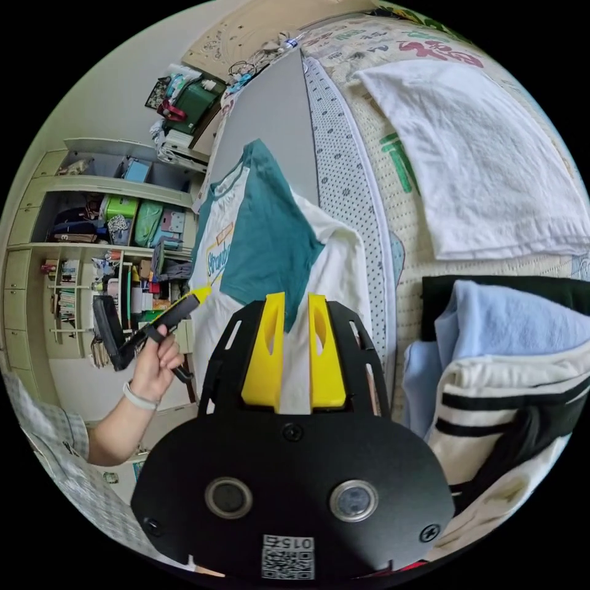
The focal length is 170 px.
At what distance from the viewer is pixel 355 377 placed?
0.07 m

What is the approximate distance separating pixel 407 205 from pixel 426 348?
145 millimetres

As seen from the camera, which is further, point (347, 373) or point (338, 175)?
point (338, 175)

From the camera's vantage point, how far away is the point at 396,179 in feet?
0.49

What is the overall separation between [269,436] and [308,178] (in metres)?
0.28

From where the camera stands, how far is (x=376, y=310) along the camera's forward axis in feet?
0.55

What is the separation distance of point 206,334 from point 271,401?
0.42m

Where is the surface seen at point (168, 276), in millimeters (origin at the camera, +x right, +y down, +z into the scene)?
(-1215, -219, 1378)

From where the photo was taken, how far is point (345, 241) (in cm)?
18.4

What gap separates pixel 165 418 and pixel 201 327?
2.40 metres

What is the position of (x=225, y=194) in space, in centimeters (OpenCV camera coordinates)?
(-18.0, -26.6, 37.1)

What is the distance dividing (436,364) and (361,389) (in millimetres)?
108

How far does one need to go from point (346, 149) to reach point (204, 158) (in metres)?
1.72

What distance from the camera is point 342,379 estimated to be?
0.07 m

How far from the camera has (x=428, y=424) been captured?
0.346 ft

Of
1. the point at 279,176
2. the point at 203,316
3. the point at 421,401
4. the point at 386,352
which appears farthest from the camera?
the point at 203,316

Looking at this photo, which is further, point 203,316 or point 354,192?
point 203,316

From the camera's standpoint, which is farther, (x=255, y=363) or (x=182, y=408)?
(x=182, y=408)

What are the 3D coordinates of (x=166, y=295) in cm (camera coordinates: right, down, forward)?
(-159.9, -5.8, 178.9)

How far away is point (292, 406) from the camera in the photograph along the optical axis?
225 mm

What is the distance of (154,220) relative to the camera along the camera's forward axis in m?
1.43

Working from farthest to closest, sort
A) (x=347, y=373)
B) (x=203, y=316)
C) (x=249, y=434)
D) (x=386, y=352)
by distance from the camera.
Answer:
(x=203, y=316) > (x=386, y=352) > (x=347, y=373) > (x=249, y=434)

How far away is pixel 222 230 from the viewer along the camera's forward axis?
1.209ft
